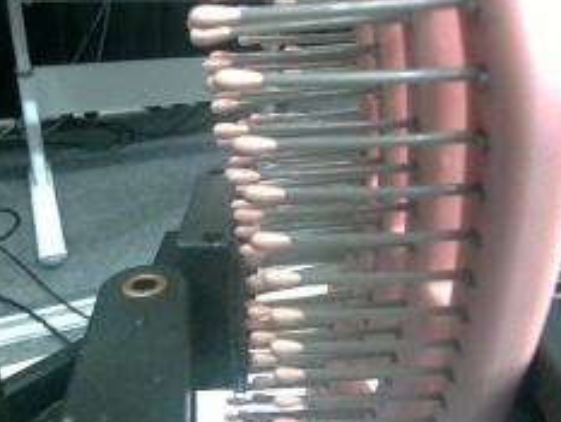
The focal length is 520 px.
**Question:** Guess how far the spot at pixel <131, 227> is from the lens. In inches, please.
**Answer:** 59.7 in

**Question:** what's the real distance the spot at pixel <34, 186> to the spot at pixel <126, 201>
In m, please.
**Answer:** 0.271 m

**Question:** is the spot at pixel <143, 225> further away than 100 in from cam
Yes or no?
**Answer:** No

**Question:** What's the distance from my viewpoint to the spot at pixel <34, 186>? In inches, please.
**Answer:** 61.1 in

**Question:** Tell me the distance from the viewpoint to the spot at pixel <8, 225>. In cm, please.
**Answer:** 146.0 cm

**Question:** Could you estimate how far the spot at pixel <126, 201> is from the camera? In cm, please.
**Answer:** 161.5 cm

